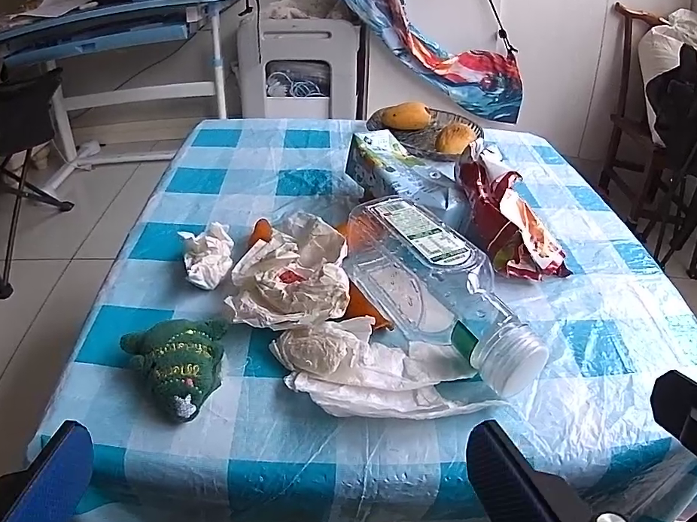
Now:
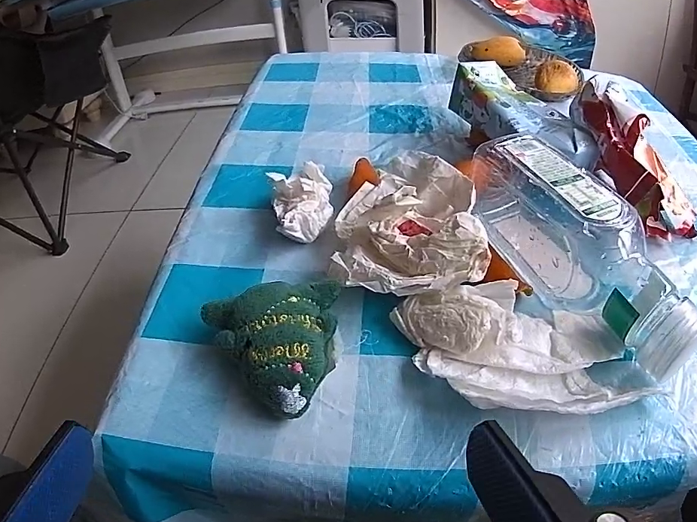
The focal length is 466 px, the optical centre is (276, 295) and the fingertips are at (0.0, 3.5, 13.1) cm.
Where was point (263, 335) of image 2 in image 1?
[165, 358]
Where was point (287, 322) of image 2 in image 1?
[183, 348]
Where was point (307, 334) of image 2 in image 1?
[198, 358]
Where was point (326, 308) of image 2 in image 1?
[216, 339]
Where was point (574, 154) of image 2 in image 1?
[444, 210]
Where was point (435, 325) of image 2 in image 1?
[302, 353]
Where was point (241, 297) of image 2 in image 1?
[151, 330]
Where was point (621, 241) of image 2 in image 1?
[468, 282]
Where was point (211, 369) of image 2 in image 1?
[126, 387]
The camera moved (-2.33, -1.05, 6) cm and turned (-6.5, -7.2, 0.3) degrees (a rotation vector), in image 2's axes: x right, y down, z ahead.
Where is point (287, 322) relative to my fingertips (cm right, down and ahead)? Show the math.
Same point in image 1: (183, 348)
Lens distortion: small
Corrected for the turn = (183, 348) rotated by (6.5, 7.2, -0.3) degrees = (243, 295)
Shift in x = 243 - 287 = -44 px
Pixels from centre = 243 - 276 = -33 px
Depth = (focal length × move right - pixels from centre × move ahead) / shift = (466 × (-2.33) - (-33) × 6) / (-44) = (-1085.78 - (-198)) / (-44) = -887.78 / (-44) = 20.2 cm
Right of the camera = (x - centre x) × depth / focal length = (287 - 276) × 20.2 / 466 = 0.5 cm
Down from the camera = (y - centre y) × depth / focal length = (322 - 295) × 20.2 / 466 = 1.2 cm
Offset = (right, down, depth) - fingertips = (0.5, 1.2, 20.2) - (0.0, 3.5, 13.1) = (0.5, -2.3, 7.1) cm
If I closed now, would that point be between the fingertips? no
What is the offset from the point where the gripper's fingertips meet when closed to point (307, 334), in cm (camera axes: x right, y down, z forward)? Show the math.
Same point in image 1: (198, 358)
Lens distortion: small
Corrected for the turn = (198, 358) rotated by (6.5, 7.2, -0.3) degrees = (258, 304)
Shift in x = 258 - 307 = -49 px
Pixels from centre = 258 - 276 = -18 px
Depth = (focal length × move right - pixels from centre × move ahead) / shift = (466 × (-2.33) - (-18) × 6) / (-49) = (-1085.78 - (-108)) / (-49) = -977.78 / (-49) = 20.0 cm
Right of the camera = (x - centre x) × depth / focal length = (307 - 276) × 20.0 / 466 = 1.3 cm
Down from the camera = (y - centre y) × depth / focal length = (334 - 295) × 20.0 / 466 = 1.7 cm
Offset = (right, down, depth) - fingertips = (1.3, 1.7, 20.0) - (0.0, 3.5, 13.1) = (1.3, -1.8, 6.9) cm
If I closed now, would that point be between the fingertips? no
